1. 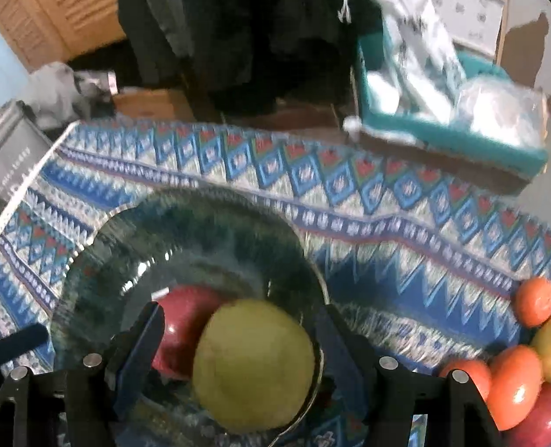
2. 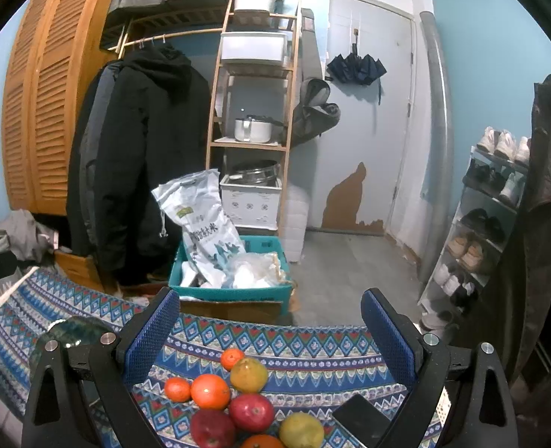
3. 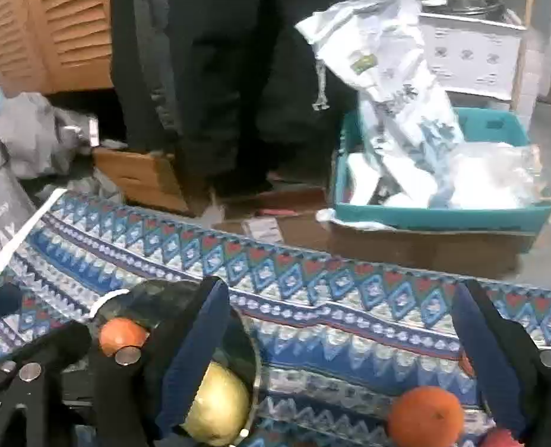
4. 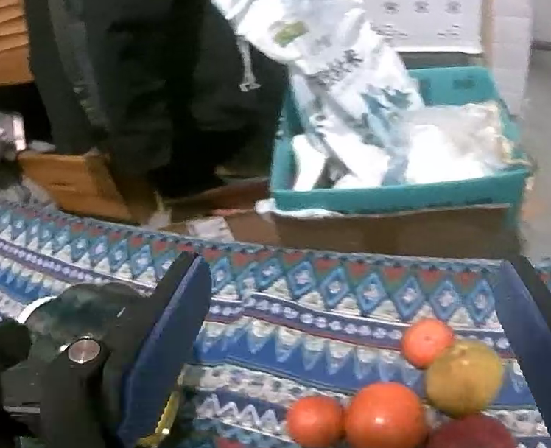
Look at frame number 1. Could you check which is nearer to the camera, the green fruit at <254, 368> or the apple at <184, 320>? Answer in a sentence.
In the depth comparison of the green fruit at <254, 368> and the apple at <184, 320>, the closer one is the green fruit.

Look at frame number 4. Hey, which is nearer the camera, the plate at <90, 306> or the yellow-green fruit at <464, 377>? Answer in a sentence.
Comparing the plate at <90, 306> and the yellow-green fruit at <464, 377>, the smaller distance from the camera belongs to the yellow-green fruit.

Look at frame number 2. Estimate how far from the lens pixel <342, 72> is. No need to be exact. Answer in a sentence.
Pixel <342, 72> is at a depth of 1241 mm.

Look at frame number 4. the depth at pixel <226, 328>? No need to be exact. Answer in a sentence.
The distance from the camera to pixel <226, 328> is 451 mm.

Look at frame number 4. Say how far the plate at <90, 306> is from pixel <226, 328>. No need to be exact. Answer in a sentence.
As the crow flies, the plate at <90, 306> to pixel <226, 328> is 159 mm.

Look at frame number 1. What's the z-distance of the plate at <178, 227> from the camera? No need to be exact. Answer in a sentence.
The plate at <178, 227> sits 241 mm from the camera.

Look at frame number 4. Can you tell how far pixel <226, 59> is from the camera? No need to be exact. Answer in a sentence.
From the lens, pixel <226, 59> is about 682 mm away.

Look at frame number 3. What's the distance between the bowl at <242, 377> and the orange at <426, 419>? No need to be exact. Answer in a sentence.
From the bowl at <242, 377> to the orange at <426, 419> it is 171 mm.

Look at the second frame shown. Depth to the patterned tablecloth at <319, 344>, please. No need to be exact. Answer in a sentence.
The distance from the camera to the patterned tablecloth at <319, 344> comes out to 421 mm.

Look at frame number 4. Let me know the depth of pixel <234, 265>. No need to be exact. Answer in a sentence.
The estimated depth of pixel <234, 265> from the camera is 500 mm.

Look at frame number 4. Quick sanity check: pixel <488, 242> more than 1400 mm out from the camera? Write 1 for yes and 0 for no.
0

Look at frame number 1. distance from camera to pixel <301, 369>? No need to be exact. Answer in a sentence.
Pixel <301, 369> sits 123 mm from the camera.

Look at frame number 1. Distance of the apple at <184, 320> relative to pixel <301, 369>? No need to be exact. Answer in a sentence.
The straight-line distance between pixel <301, 369> and the apple at <184, 320> is 79 mm.

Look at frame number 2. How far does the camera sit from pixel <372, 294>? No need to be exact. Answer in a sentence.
The estimated depth of pixel <372, 294> from the camera is 98 mm.

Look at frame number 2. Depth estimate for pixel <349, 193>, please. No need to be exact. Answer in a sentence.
The picture puts pixel <349, 193> at a depth of 1689 mm.

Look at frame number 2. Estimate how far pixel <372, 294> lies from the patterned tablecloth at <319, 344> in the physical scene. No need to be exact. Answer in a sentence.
The estimated distance from pixel <372, 294> to the patterned tablecloth at <319, 344> is 391 mm.

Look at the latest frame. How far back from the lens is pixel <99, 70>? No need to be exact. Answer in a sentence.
The distance from the camera to pixel <99, 70> is 627 mm.

